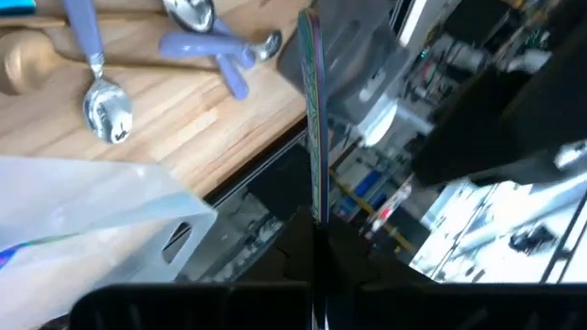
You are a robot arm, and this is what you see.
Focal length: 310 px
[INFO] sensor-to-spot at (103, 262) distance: 36.2 centimeters.
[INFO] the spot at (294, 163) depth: 244.5 centimeters.
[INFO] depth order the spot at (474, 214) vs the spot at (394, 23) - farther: The spot at (474, 214).
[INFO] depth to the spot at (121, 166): 28.4 centimeters.
